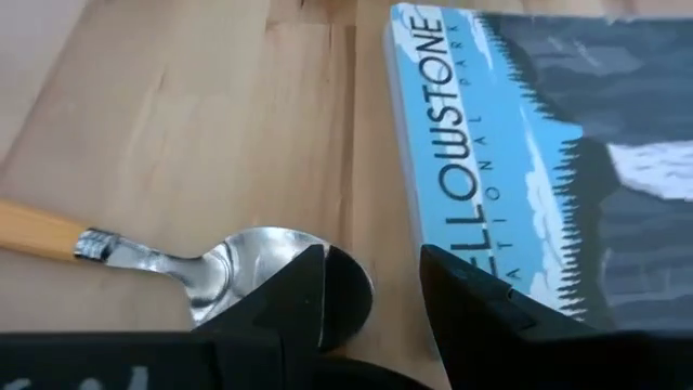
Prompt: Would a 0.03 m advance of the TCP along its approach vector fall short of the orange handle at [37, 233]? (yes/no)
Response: No.

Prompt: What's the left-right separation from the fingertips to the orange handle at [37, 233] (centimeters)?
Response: 11.7 to the left

